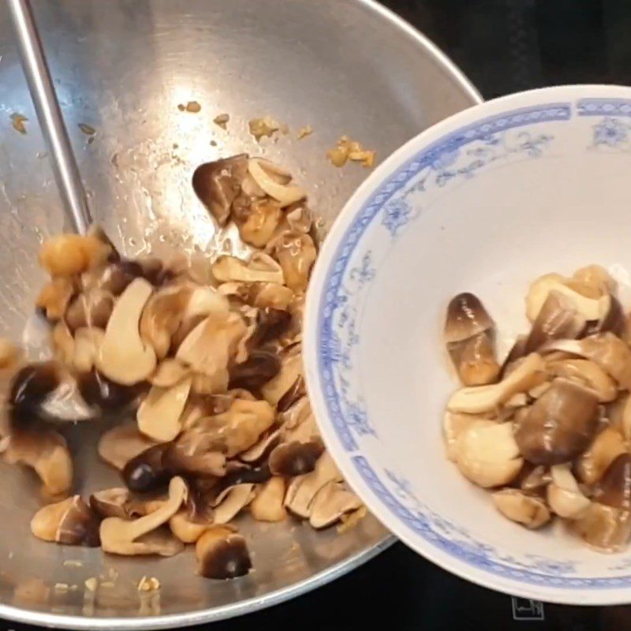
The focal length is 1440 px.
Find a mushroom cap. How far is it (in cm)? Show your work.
Position in the image: (558, 423)
Edges: (526, 459), (589, 390)
Span in the image = √((589 − 526)² + (459 − 390)²) = 93 px
Actual span ≈ 3.3 cm
Depth = focal length × actual span ÷ span in the image = 1440 × 3.3 ÷ 93 = 51.1 cm
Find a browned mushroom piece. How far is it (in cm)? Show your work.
Position in the image: (471, 340)
Edges: (461, 293), (480, 385)
Span in the image = √((480 − 461)² + (385 − 293)²) = 94 px
Actual span ≈ 3.5 cm
Depth = focal length × actual span ÷ span in the image = 1440 × 3.5 ÷ 94 = 53.6 cm
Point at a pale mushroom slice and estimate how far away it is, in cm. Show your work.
Position in the image: (127, 338)
Edges: (121, 383), (135, 278)
Span in the image = √((135 − 121)² + (383 − 278)²) = 106 px
Actual span ≈ 4.3 cm
Depth = focal length × actual span ÷ span in the image = 1440 × 4.3 ÷ 106 = 58.4 cm
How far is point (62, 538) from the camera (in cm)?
57.6
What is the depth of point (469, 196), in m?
0.54
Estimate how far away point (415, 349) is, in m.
0.54
